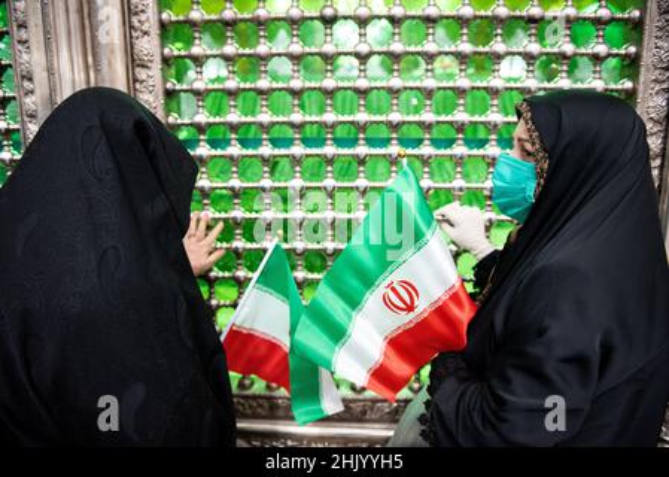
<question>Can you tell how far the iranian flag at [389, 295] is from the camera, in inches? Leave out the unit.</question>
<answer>49.0</answer>
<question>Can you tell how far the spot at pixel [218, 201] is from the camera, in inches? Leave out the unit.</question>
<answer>56.0</answer>
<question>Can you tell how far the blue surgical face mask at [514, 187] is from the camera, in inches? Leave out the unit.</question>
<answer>44.7</answer>
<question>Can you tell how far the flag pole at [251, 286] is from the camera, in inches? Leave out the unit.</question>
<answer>51.9</answer>
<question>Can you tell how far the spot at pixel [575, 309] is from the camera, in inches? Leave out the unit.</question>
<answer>38.3</answer>
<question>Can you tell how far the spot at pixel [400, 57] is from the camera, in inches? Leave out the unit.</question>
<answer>52.4</answer>
